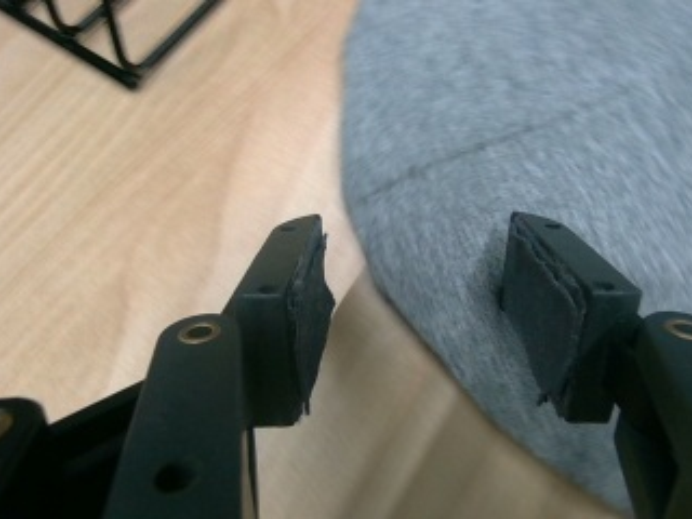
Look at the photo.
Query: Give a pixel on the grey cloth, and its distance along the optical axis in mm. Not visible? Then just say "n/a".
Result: (626,130), 117 mm
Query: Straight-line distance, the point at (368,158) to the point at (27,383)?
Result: 104 mm
